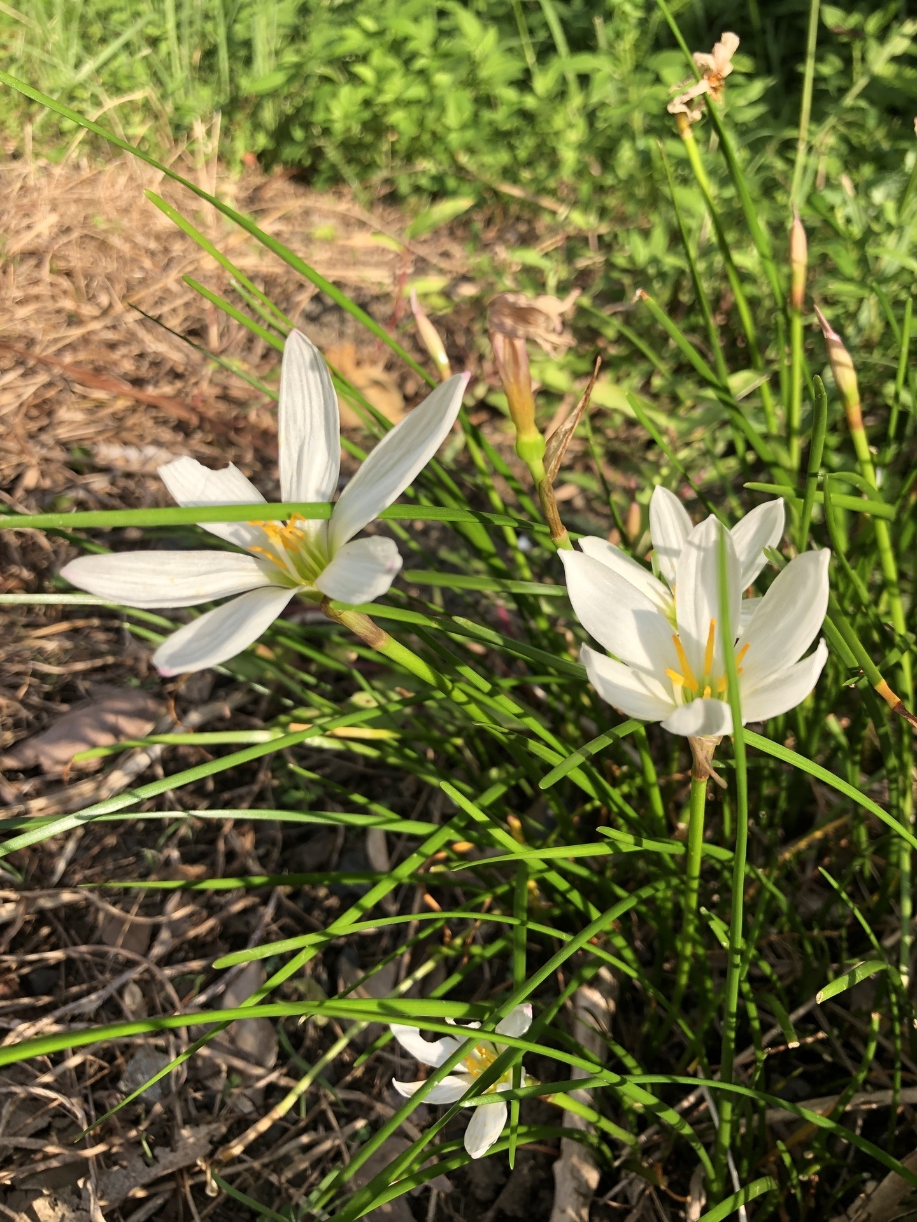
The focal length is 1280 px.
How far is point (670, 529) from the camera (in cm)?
22.0
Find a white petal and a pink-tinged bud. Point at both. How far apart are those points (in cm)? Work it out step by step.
White petal: pixel (167, 576), depth ~ 20.7 cm
Pink-tinged bud: pixel (519, 394), depth ~ 22.1 cm
Difference in the image plane ~ 6.6 cm
Depth difference = 22.1 - 20.7 = 1.4 cm
Straight-line distance = sqrt(difference in the image plane**2 + depth difference**2) = sqrt(6.6**2 + 1.4**2) = 6.7 cm
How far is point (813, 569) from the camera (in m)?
0.189
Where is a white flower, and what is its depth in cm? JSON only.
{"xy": [289, 540], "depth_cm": 21.6}
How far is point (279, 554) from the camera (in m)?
0.219
